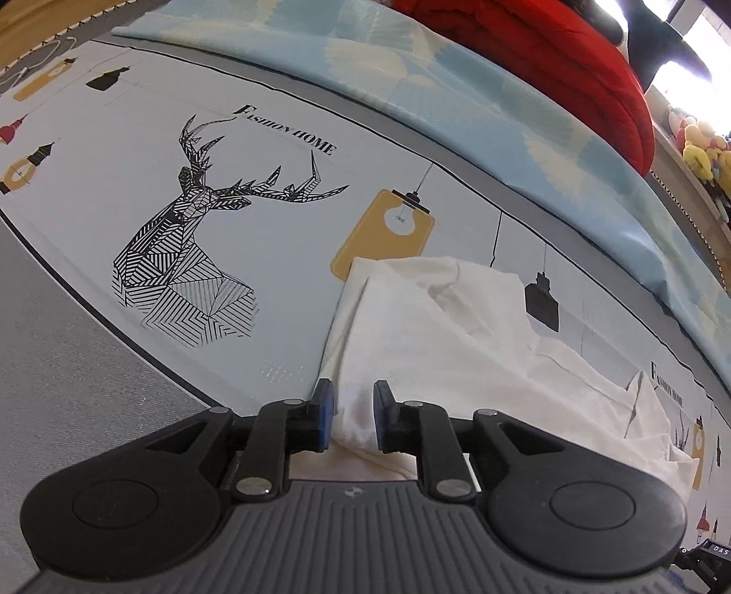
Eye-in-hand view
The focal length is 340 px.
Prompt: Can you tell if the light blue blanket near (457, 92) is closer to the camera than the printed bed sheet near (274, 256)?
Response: no

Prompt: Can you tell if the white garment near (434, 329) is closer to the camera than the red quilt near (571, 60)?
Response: yes

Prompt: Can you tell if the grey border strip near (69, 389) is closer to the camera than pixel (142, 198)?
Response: yes

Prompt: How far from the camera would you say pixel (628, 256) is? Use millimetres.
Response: 401 millimetres

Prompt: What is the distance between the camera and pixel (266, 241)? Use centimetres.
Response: 25.2 centimetres

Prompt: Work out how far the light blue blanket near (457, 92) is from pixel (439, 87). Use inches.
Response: 1.2 inches

